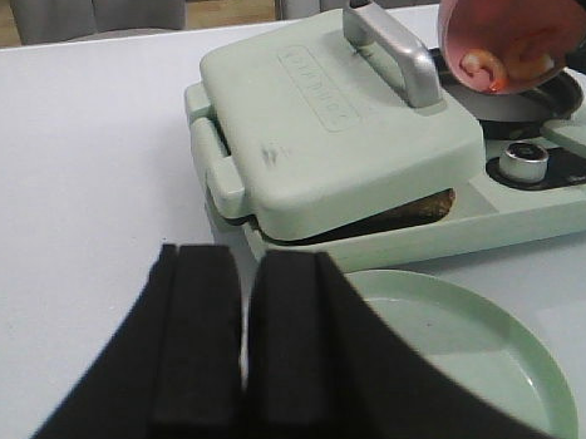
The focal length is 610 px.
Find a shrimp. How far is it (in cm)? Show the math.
Location: (481, 64)
Edge pixels: (468, 52), (504, 87)
Span in the image = sqrt((504 - 468)^2 + (87 - 52)^2) = 50 px
True span ≈ 4.2 cm
Depth = focal length * true span / span in the image = 610 * 4.2 / 50 = 51.2 cm
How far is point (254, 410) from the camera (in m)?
0.080
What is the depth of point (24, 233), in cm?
52.3
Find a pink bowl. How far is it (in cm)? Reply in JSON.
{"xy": [497, 6], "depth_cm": 50.4}
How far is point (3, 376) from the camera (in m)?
0.400
